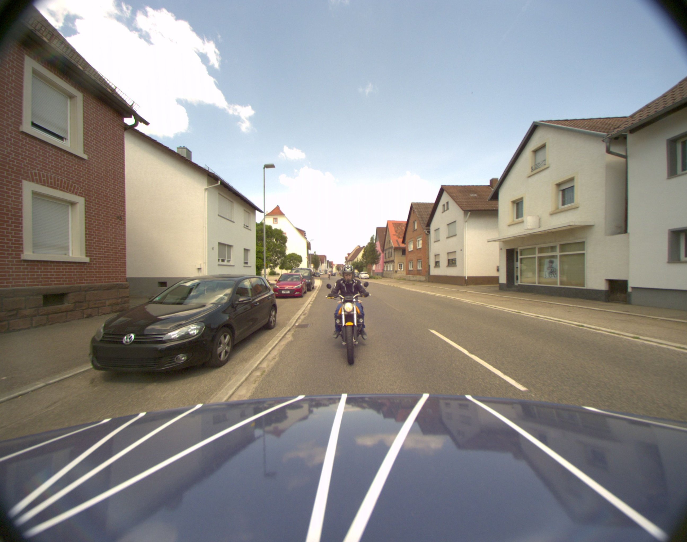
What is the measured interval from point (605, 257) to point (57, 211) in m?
18.0

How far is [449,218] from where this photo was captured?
74.4ft

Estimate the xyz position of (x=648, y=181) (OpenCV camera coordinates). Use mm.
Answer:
(9966, -3033, 7923)

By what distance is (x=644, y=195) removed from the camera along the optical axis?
8.03 metres

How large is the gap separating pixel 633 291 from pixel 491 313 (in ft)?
15.4

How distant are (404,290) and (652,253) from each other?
13.0 meters

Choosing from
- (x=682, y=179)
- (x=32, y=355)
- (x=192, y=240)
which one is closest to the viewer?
(x=32, y=355)

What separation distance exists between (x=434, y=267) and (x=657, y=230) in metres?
18.9

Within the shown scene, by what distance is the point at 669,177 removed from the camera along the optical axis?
7.41 metres

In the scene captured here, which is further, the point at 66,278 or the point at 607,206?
the point at 607,206

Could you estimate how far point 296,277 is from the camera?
15.5 m

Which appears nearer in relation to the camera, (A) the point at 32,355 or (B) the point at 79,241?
(A) the point at 32,355

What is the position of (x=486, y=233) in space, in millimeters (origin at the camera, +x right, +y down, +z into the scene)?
(11684, -3356, 19928)

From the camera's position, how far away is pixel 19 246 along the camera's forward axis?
18.2 feet

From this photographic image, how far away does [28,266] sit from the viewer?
567 cm

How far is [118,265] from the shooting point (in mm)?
8032

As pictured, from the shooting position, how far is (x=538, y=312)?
28.3 ft

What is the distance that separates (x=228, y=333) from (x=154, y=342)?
3.60ft

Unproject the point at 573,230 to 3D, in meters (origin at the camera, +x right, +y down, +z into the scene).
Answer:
(9.76, -1.82, 10.28)

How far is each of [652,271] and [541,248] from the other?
448 centimetres

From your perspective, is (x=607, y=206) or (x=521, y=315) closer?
(x=521, y=315)

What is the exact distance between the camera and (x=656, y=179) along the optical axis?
770cm

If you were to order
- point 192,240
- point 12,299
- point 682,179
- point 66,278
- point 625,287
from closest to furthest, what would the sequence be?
1. point 12,299
2. point 66,278
3. point 682,179
4. point 625,287
5. point 192,240
